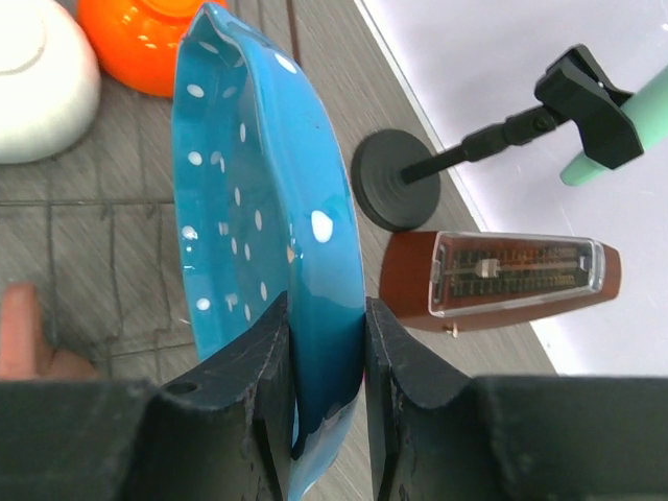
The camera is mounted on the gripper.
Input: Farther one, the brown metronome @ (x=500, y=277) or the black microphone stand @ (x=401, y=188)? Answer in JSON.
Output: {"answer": "black microphone stand"}
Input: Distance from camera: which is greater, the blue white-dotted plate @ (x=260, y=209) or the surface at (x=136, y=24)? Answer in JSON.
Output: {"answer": "surface at (x=136, y=24)"}
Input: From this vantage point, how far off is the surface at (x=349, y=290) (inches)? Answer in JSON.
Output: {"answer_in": 4.6}
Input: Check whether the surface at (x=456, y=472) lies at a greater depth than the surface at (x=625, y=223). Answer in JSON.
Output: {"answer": false}
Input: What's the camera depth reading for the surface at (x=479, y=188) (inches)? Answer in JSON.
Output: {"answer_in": 20.9}
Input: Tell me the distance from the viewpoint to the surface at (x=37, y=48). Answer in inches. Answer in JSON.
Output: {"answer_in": 10.0}
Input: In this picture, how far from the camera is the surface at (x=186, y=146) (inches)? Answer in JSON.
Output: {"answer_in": 9.8}
